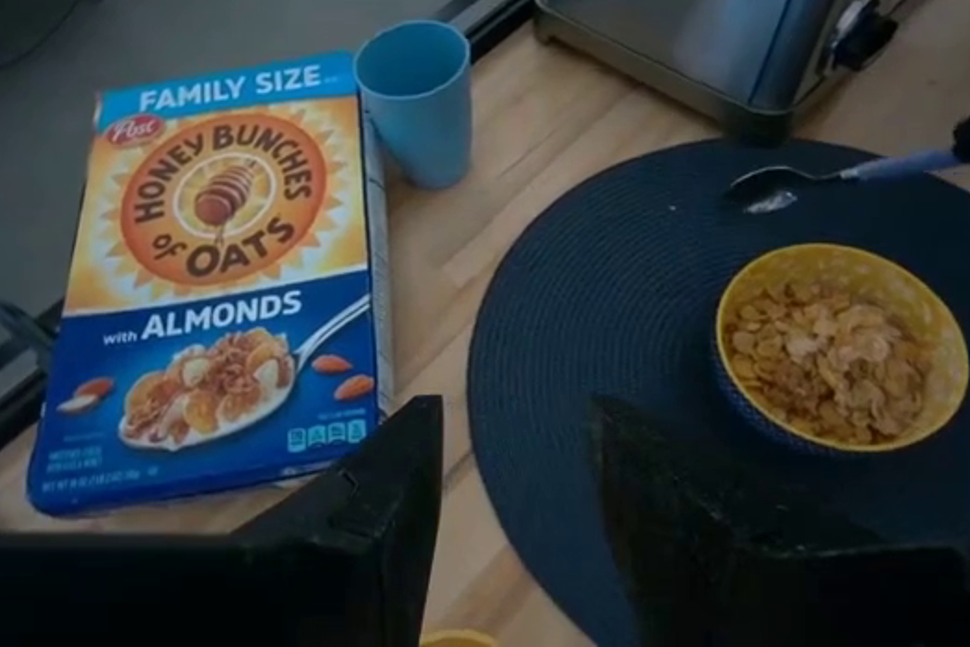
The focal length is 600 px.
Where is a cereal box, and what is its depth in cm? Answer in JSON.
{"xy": [217, 384], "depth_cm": 35.2}
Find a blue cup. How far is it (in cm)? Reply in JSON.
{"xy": [416, 56], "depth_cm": 42.9}
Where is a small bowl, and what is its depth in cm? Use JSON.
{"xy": [878, 282], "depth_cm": 33.4}
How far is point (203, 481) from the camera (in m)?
0.330
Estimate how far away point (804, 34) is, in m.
0.380
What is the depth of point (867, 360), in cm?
31.0
